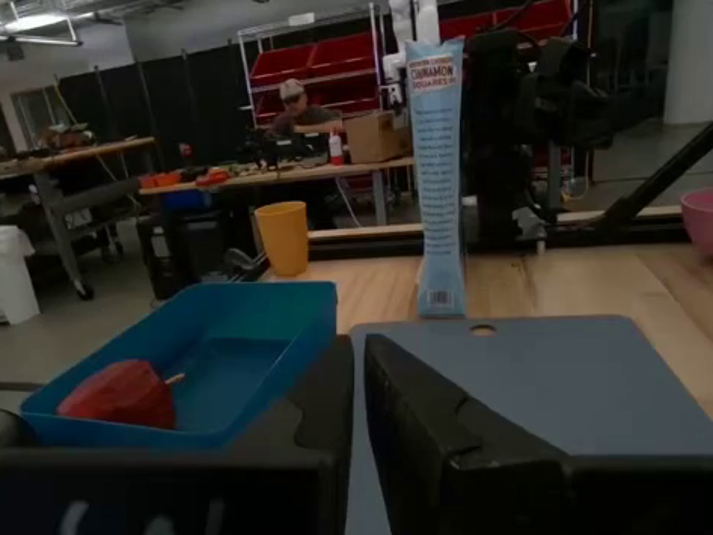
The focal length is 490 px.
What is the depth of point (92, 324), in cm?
305.3
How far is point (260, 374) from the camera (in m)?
0.485
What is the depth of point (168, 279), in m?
3.265
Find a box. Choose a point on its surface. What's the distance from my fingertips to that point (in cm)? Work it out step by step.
Where the fingertips would meet: pixel (366, 361), depth ≈ 11.0 cm
Box: pixel (380, 142), depth ≈ 265.8 cm
Ahead = object depth - fingertip depth = 265.8 - 11.0 = 254.8 cm
Right of the fingertips ≈ 31.2 cm
Down from the fingertips ≈ -74.9 cm
Straight-line distance = √(ahead² + right² + down²) = √(254.8² + 31.2² + (-74.9)²) = 267.4 cm
